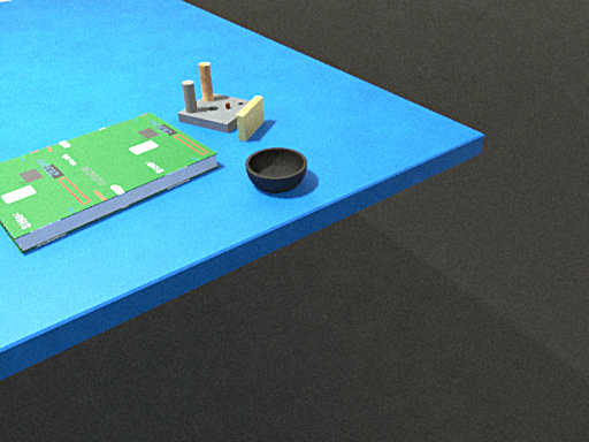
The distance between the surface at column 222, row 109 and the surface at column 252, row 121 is 6 centimetres.
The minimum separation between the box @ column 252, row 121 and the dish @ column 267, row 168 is 6 centimetres.
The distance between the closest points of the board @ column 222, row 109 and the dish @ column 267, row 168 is 10 centimetres.
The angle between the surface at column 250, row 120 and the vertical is 0°.
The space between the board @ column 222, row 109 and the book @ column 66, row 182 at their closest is 3 centimetres.
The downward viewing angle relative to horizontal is 37°.
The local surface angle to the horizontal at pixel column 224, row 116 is 1°.
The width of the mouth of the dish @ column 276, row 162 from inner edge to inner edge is 6 centimetres.
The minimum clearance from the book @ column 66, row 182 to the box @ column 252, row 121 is 5 centimetres.
